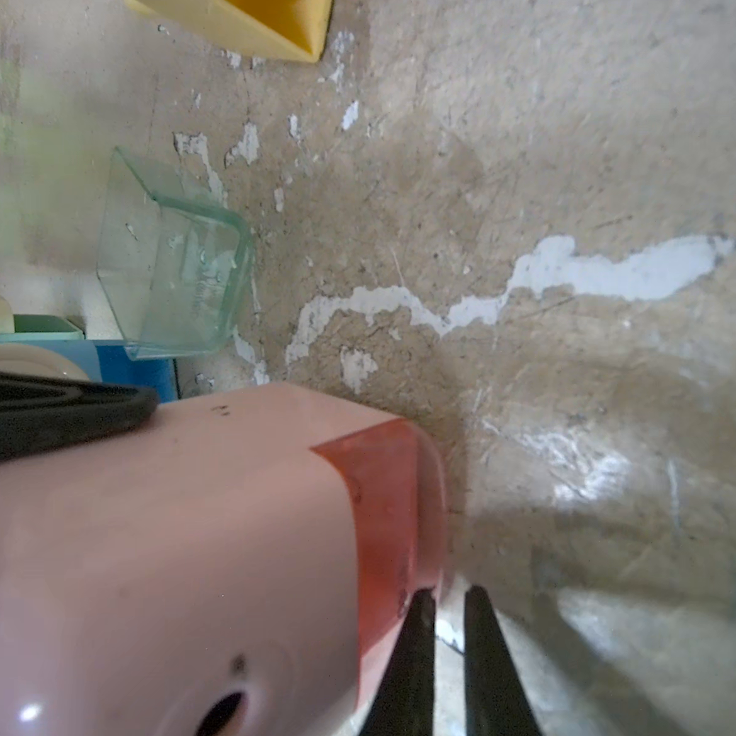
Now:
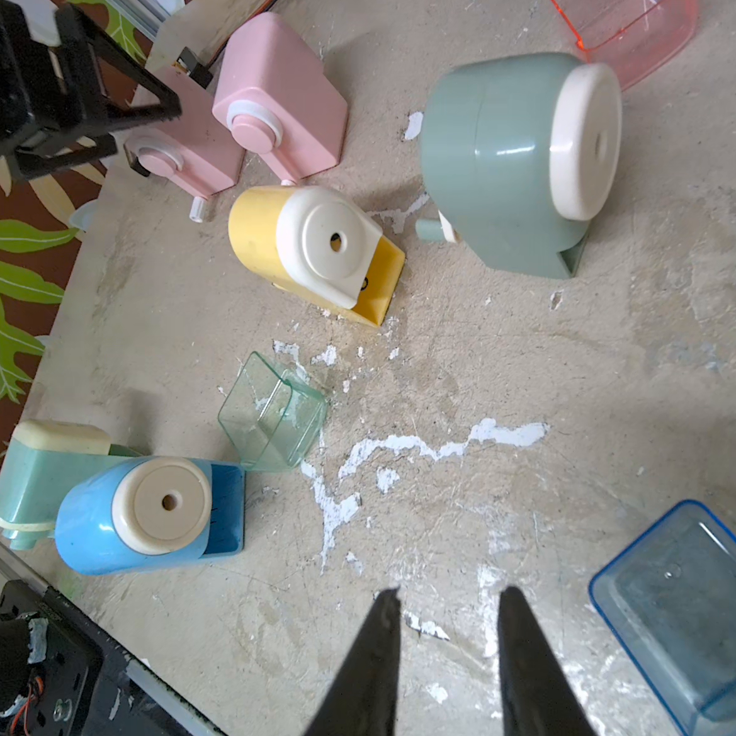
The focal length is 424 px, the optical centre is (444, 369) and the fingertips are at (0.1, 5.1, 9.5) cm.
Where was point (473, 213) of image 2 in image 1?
out of view
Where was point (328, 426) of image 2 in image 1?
[262, 276]
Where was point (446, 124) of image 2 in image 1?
out of view
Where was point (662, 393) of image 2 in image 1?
out of view
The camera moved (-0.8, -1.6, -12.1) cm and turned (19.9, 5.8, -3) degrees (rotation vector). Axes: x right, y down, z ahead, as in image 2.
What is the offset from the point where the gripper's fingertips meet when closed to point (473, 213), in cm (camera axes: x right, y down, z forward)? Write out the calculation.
Same point in image 1: out of view, so can't triangulate
Depth ≈ 17.7 cm
Right of the camera ≈ 1.2 cm
Down from the camera ≈ -6.1 cm
Offset = (right, down, depth) - fingertips = (1.2, -6.1, 17.7) - (0.1, 5.1, 9.5) = (1.1, -11.2, 8.2) cm
Would the fingertips close on that exact spot? no
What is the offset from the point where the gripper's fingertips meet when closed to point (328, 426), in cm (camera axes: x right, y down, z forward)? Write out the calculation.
Same point in image 1: (262, 276)
Lens distortion: small
Without the rotation = (262, 276) rotated by (-19.9, -5.8, 3) degrees = (214, 413)
Parallax in x = 214 - 328 = -114 px
Pixels from centre = 214 - 444 = -230 px
Depth = (focal length × move right - pixels from centre × move ahead) / parallax = (424 × (-0.8) - (-230) × (-12.1)) / (-114) = (-339.2 - 2783) / (-114) = -3122.2 / (-114) = 27.4 cm
Right of the camera ≈ -7.5 cm
Down from the camera ≈ 3.4 cm
Offset = (right, down, depth) - fingertips = (-7.5, 3.4, 27.4) - (0.1, 5.1, 9.5) = (-7.6, -1.7, 17.9) cm
Would the fingertips close on that exact spot? no
